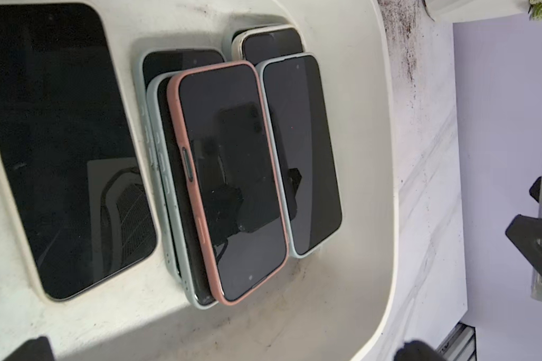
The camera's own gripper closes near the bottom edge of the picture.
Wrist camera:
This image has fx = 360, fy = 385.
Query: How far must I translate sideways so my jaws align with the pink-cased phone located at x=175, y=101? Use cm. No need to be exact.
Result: left: 3 centimeters
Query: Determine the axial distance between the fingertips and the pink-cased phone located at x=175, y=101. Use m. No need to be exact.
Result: 0.15 meters
